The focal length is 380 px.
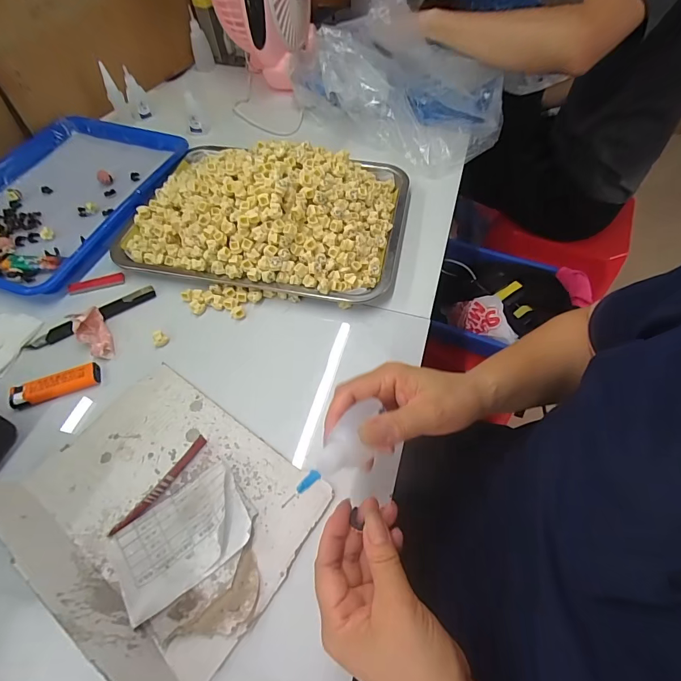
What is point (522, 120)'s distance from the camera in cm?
104.1

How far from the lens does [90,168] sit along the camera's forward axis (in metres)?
0.59

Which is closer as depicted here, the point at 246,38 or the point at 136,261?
the point at 136,261

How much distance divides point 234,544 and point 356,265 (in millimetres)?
306

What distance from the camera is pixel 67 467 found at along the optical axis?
351 millimetres

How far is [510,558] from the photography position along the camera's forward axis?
0.29 metres

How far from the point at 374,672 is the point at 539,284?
2.397 feet

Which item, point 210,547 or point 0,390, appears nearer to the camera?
point 210,547

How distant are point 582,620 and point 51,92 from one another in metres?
0.90

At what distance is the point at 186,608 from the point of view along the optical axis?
28.4 cm

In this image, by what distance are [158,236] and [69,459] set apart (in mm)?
267

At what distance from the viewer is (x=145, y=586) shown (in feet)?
0.95

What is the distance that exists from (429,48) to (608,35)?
23.6 cm

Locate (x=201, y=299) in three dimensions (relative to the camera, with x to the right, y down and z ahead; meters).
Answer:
(-0.162, -0.048, 0.447)

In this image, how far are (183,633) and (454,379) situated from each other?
0.27 metres

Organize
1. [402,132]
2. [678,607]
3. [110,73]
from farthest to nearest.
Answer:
[110,73], [402,132], [678,607]

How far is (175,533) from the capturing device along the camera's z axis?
1.029 feet

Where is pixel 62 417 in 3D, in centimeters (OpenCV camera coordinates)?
(-27.6, 7.7, 37.9)

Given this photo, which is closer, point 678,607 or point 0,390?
point 678,607

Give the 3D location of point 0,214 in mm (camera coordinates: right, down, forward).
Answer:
(-481, -179, 542)

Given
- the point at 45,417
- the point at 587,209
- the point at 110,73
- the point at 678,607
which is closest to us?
the point at 678,607

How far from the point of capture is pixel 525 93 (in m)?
1.03

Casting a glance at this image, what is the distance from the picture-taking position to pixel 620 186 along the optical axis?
765 millimetres
